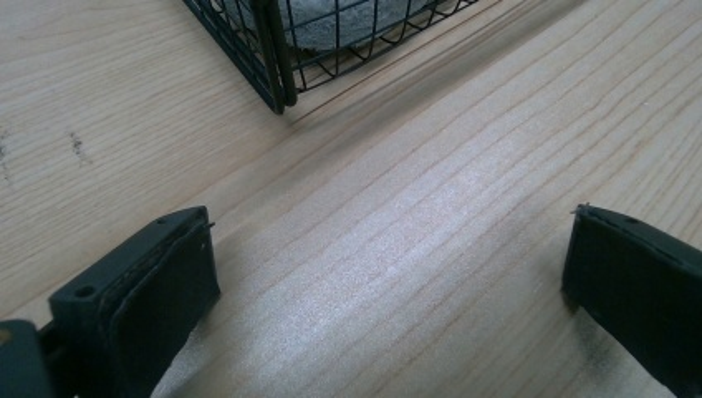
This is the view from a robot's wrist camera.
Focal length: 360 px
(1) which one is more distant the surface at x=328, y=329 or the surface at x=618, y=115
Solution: The surface at x=618, y=115 sits farther back.
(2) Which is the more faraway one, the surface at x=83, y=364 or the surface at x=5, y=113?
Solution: The surface at x=5, y=113 is further away.
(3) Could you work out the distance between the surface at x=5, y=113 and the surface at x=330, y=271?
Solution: Just about 5.0 inches.
